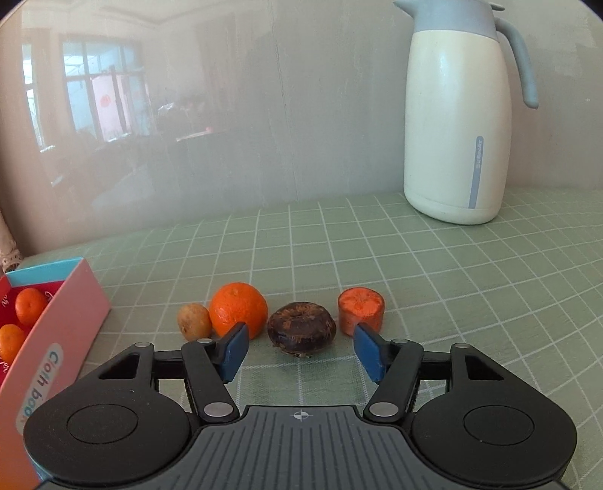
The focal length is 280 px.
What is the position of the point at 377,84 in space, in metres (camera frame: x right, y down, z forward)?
(0.098, -0.224, 0.300)

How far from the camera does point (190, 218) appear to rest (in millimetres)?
393

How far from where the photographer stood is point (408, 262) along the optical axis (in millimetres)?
232

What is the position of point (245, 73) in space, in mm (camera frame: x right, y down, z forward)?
(-68, -231, 288)

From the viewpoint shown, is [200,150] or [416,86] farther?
[200,150]

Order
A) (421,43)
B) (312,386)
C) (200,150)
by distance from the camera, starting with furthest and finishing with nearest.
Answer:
(200,150)
(421,43)
(312,386)

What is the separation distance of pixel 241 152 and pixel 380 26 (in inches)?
9.99

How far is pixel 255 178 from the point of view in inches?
14.44

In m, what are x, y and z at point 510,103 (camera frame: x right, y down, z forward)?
(0.223, -0.167, 0.202)

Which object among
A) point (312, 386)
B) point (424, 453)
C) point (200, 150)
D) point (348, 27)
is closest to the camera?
point (424, 453)

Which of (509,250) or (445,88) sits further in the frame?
(509,250)

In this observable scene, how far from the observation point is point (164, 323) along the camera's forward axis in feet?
0.659

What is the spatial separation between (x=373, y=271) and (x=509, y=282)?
0.406 ft

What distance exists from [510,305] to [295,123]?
31.1cm

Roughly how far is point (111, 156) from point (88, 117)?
7.9cm

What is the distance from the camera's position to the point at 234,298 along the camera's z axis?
17.0 cm

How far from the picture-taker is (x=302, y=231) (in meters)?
0.291

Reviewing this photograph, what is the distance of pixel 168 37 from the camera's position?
24.7 centimetres

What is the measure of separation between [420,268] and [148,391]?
21.7 cm

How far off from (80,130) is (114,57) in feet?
0.410

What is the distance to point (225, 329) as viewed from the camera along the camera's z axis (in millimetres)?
165

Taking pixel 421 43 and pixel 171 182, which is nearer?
pixel 421 43

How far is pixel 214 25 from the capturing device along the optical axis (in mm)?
247
